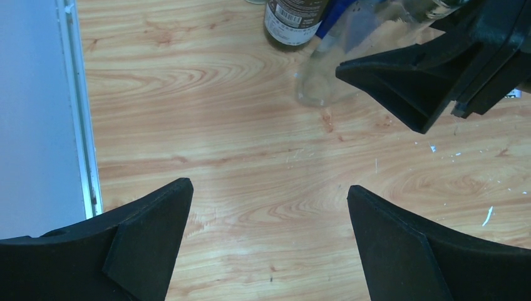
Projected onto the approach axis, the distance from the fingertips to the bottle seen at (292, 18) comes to twenty-one centimetres.
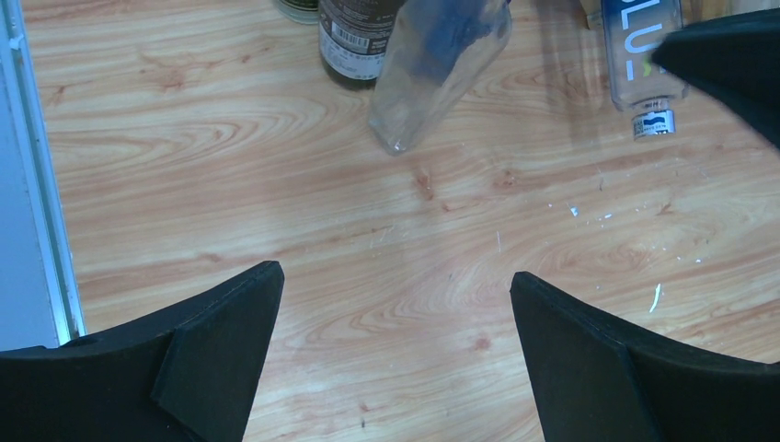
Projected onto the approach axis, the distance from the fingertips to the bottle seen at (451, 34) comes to twelve centimetres.
